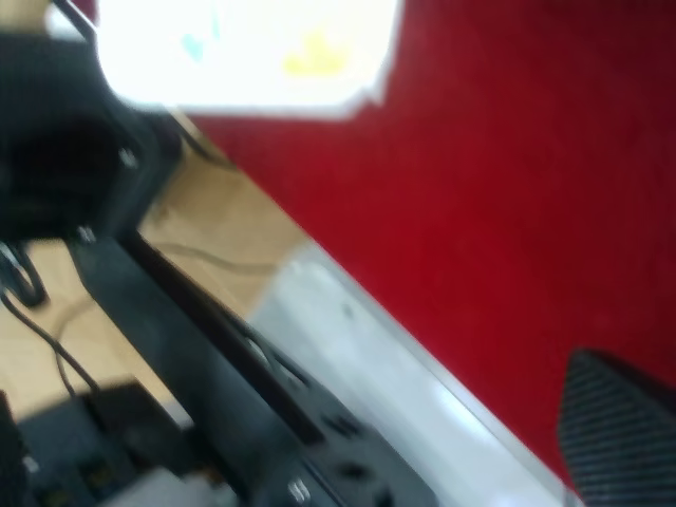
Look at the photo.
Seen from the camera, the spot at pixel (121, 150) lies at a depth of 470mm.
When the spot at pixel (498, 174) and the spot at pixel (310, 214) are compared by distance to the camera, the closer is the spot at pixel (498, 174).
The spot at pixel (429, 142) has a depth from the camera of 396mm.
